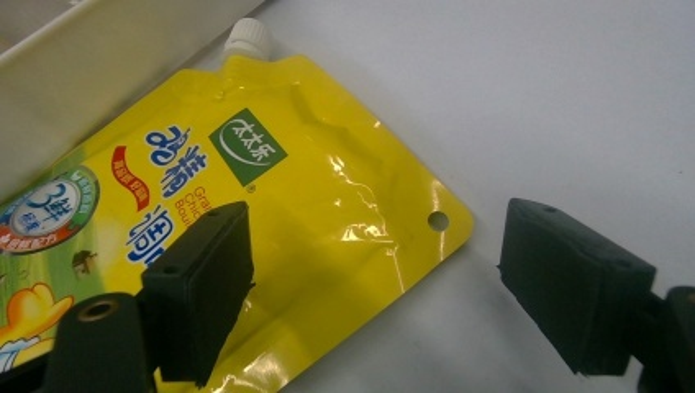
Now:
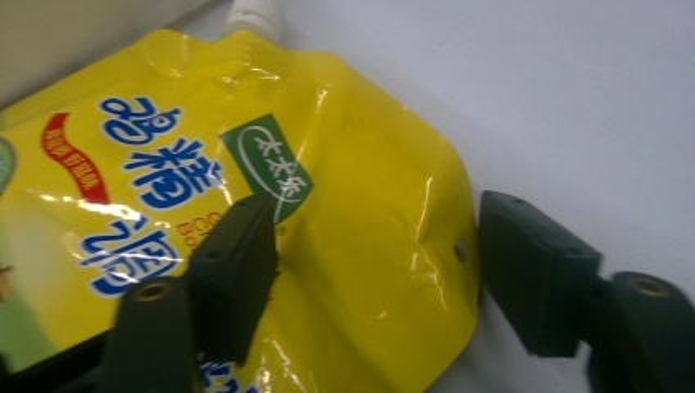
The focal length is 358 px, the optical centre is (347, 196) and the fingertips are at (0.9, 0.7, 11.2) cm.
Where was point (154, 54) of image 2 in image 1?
[178, 90]
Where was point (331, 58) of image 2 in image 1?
[300, 61]
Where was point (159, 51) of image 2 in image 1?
[181, 86]
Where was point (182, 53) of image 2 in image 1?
[196, 84]
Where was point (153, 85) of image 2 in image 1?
[177, 114]
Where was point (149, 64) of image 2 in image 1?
[175, 98]
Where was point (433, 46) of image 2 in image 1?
[400, 45]
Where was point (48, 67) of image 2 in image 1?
[107, 107]
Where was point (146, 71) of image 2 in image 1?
[173, 103]
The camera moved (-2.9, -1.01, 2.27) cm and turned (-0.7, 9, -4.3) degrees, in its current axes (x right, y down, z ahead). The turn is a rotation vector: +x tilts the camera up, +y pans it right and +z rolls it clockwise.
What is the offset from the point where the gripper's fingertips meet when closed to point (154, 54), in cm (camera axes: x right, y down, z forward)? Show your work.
Same point in image 1: (178, 90)
Lens distortion: small
With the camera's turn undone = (178, 90) rotated by (0.7, -9, 4.3) degrees = (112, 59)
Disparity in x = 112 − 154 = -42 px
Pixels from centre = 112 − 347 = -235 px
Depth = (focal length × move right − pixels from centre × move ahead) / disparity = (358 × (-2.9) − (-235) × 2.27) / (-42) = (-1038.2 − (-533.45)) / (-42) = -504.75 / (-42) = 12.0 cm
Right of the camera = (x − centre x) × depth / focal length = (154 − 347) × 12.0 / 358 = -6.5 cm
Down from the camera = (y − centre y) × depth / focal length = (54 − 196) × 12.0 / 358 = -4.8 cm
From the fingertips = (right, down, depth) − fingertips = (-6.5, -4.8, 12.0) − (0.9, 0.7, 11.2) = (-7.4, -5.5, 0.8) cm
Between the fingers? no
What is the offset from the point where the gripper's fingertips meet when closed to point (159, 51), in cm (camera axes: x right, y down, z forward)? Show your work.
Same point in image 1: (181, 86)
Lens distortion: small
With the camera's turn undone = (181, 86) rotated by (0.7, -9, 4.3) degrees = (116, 55)
Disparity in x = 116 − 159 = -43 px
Pixels from centre = 116 − 347 = -231 px
Depth = (focal length × move right − pixels from centre × move ahead) / disparity = (358 × (-2.9) − (-231) × 2.27) / (-43) = (-1038.2 − (-524.37)) / (-43) = -513.83 / (-43) = 11.9 cm
Right of the camera = (x − centre x) × depth / focal length = (159 − 347) × 11.9 / 358 = -6.2 cm
Down from the camera = (y − centre y) × depth / focal length = (51 − 196) × 11.9 / 358 = -4.8 cm
From the fingertips = (right, down, depth) − fingertips = (-6.2, -4.8, 11.9) − (0.9, 0.7, 11.2) = (-7.1, -5.5, 0.7) cm
Between the fingers? no
